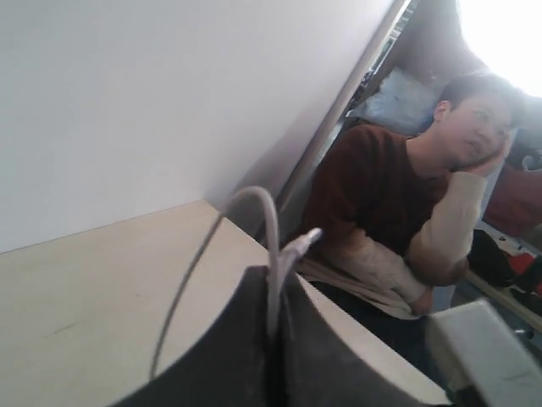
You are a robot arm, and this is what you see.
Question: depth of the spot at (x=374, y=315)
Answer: 104.9 centimeters

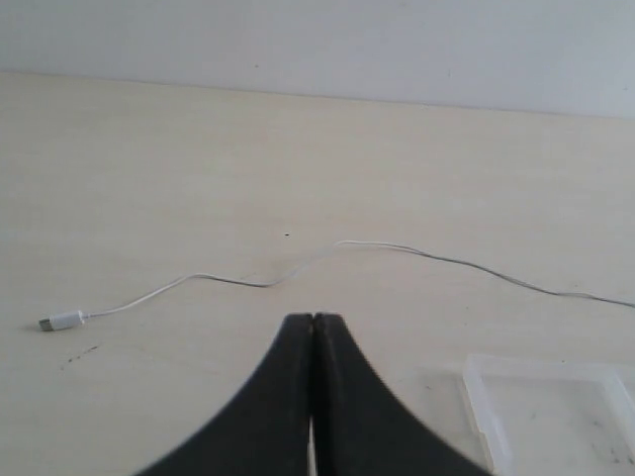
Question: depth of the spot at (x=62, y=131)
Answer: 53.8 centimeters

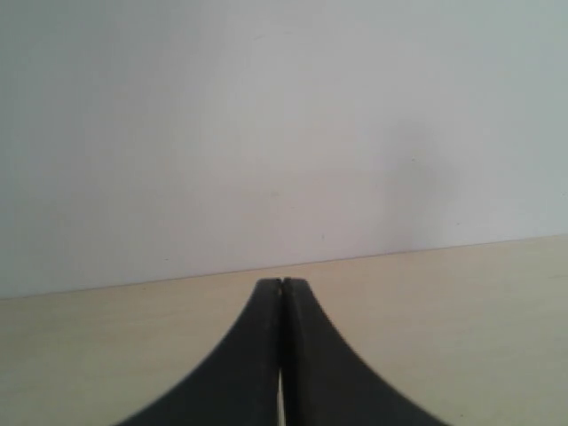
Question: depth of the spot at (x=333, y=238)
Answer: 74.4 centimeters

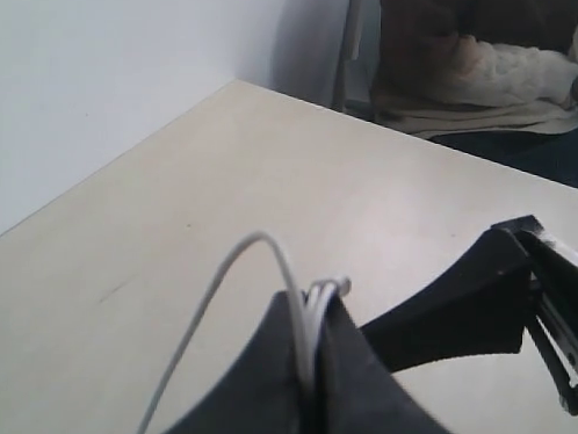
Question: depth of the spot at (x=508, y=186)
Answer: 75.9 centimeters

